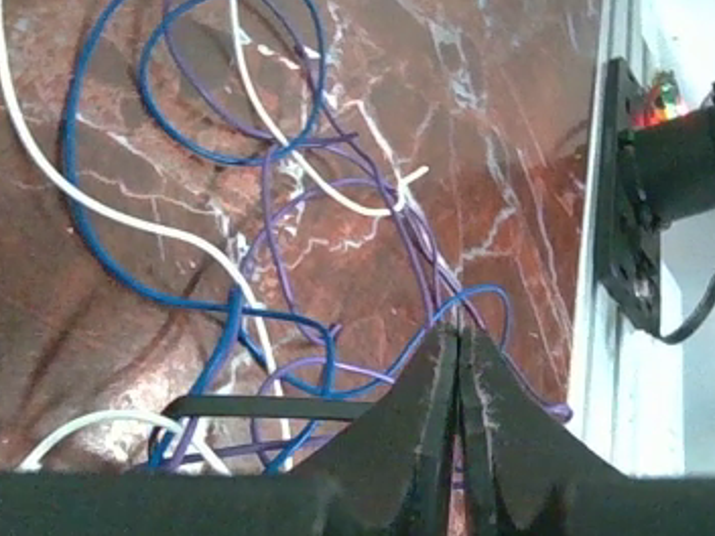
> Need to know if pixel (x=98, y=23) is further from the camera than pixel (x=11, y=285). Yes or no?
Yes.
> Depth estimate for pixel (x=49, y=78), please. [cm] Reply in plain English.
I'd say 19.3 cm.
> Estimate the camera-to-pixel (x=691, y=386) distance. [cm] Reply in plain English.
About 49.0 cm from the camera.
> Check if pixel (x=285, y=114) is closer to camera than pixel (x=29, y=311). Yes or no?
No.
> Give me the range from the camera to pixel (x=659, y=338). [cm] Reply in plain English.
That's 42.6 cm.
